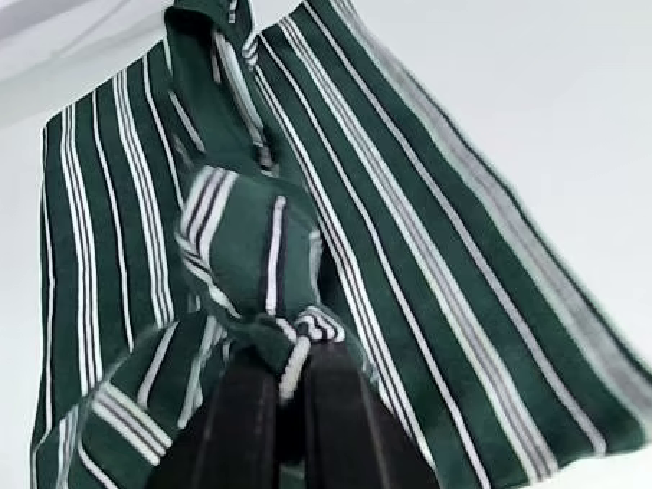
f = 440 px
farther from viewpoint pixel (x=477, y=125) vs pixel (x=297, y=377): Pixel (x=477, y=125).
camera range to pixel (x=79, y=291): 224 millimetres.
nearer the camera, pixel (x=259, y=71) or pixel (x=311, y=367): Pixel (x=311, y=367).
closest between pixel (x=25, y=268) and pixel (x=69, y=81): Pixel (x=25, y=268).
